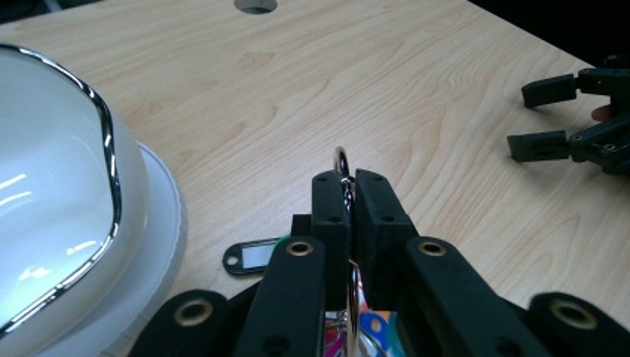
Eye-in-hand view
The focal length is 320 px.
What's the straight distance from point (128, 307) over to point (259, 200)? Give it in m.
0.10 metres
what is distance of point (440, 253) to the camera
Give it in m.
0.07 metres
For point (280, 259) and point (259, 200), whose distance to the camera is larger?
Point (259, 200)
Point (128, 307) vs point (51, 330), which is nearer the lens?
Point (51, 330)
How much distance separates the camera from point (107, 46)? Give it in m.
0.30 metres
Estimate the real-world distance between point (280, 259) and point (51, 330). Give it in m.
0.11 metres
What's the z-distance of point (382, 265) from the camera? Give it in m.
0.08 metres
